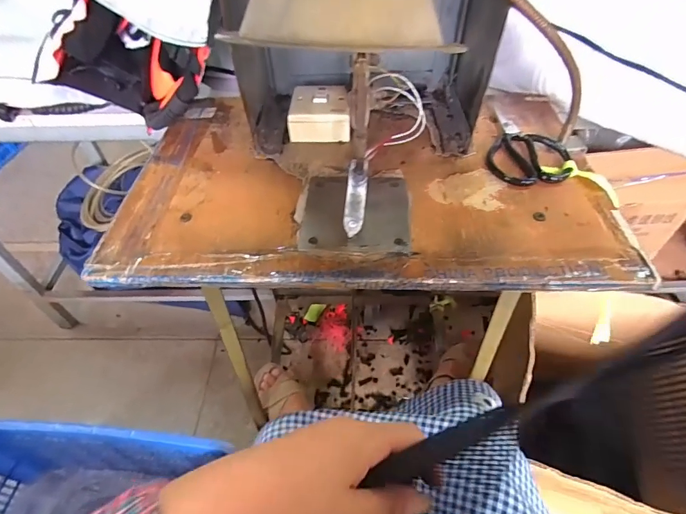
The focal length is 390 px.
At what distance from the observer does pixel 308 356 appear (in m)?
1.177

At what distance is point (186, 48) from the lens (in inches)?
19.23

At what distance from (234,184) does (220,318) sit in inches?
7.92

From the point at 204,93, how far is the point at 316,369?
77.7 centimetres

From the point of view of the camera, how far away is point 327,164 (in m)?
0.540

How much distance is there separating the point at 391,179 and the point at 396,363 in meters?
0.767

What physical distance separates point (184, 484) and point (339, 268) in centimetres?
24.8

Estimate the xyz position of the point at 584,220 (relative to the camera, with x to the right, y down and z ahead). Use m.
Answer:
(0.282, -0.043, 0.461)

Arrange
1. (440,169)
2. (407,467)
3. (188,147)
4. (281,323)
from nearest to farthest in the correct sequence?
(407,467), (440,169), (188,147), (281,323)

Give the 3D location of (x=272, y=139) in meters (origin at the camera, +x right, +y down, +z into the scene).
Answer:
(-0.103, -0.171, 0.573)

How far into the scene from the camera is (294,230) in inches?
18.31

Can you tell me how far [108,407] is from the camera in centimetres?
117.2

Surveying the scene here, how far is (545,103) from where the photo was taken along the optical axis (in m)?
0.638

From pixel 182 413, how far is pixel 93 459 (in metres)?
0.257

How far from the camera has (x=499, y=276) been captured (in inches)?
16.15

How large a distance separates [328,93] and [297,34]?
0.925 ft

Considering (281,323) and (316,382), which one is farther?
(316,382)

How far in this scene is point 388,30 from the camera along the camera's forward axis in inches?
11.93

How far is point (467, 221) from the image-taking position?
46.5cm

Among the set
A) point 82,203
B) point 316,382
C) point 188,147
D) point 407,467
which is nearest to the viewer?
point 407,467

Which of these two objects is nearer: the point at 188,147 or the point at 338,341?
the point at 188,147

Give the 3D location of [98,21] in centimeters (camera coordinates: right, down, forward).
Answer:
(-35.3, -33.9, 56.9)

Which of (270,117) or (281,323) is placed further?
(281,323)
